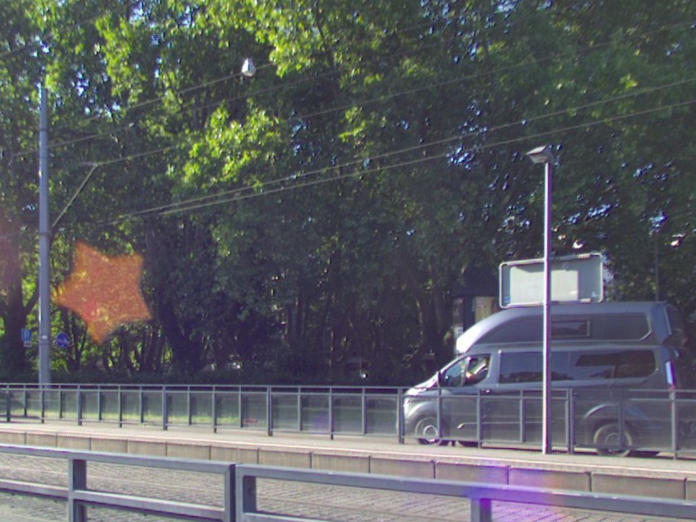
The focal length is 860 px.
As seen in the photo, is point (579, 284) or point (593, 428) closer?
point (579, 284)

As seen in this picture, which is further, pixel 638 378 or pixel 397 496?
pixel 638 378

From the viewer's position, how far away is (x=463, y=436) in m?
16.4

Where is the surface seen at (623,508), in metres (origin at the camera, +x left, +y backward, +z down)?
(-3.01, -10.04, 2.70)

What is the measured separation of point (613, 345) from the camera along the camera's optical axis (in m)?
15.5

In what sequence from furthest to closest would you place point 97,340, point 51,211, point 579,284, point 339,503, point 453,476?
point 97,340 > point 51,211 > point 579,284 > point 453,476 > point 339,503

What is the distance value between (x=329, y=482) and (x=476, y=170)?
56.7 ft

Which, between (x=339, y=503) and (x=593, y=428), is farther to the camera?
(x=593, y=428)

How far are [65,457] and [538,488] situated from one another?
27.9ft

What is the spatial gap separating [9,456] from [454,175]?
1726 centimetres

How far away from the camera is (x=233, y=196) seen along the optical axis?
27.4 meters

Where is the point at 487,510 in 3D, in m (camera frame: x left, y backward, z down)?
(-1.50, -9.68, 2.68)

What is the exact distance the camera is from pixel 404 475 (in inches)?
466

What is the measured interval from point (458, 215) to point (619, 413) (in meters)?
12.3

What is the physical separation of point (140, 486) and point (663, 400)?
24.5 feet

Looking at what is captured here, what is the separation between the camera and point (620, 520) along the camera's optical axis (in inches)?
359

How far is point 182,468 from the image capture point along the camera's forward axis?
13.6 m

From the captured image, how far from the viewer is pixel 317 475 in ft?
40.8

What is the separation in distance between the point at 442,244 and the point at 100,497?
1792cm

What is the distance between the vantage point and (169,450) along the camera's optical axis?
14.2m

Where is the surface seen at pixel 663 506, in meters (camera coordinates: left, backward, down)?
(-3.44, -10.07, 2.66)

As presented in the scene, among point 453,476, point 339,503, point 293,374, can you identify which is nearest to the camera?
point 339,503

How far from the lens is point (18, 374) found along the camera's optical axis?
145 feet
